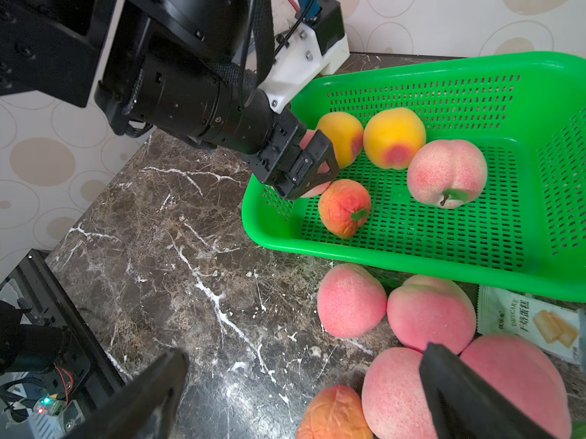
To widen the gap between the snack packet at (555, 326) and the orange-red peach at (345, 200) by nudging only the orange-red peach, which side of the orange-red peach do you touch, left or right, in the camera's view?
(A) right
(B) left
A
If the orange-red peach were pushed straight away from the snack packet at (555, 326), which way would it move from the camera's view, left or right?
(A) left
(B) right
A
If something struck the green basket at (557, 233) on its right as seen in the photo, would the green basket at (557, 233) move toward the edge or the middle of the frame?
(A) the middle
(B) the edge
A
In a per-half count of items, which half's total, right or left, does the green basket at (557, 233) not add to?
(A) right
(B) left
B
